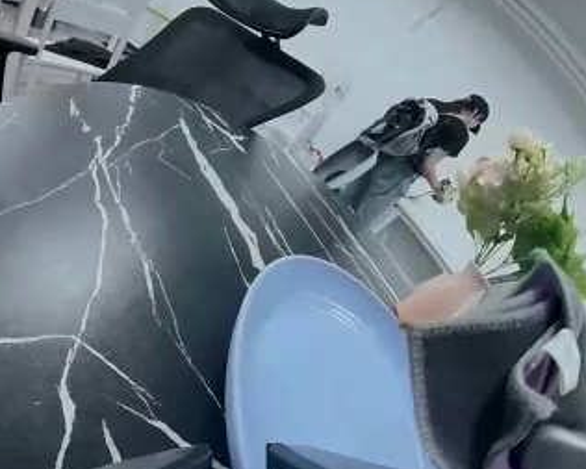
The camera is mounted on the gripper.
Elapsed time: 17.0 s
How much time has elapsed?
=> The elapsed time is 17.0 s.
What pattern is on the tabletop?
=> The tabletop has white, marble-like veins running across a black surface.
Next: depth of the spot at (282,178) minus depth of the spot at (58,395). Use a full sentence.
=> The depth of the spot at (282,178) exceeds that of the spot at (58,395) by 0.392 m.
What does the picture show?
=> A gripper's view of a dark marbled table with a blue plate, a grey cloth and a vase of flowers, with an office chair and a person wearing a backpack behind it.
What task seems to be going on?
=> It looks like a gripper is working near a plate and a cloth, perhaps to wipe or tidy up, though the exact task isn't clear.
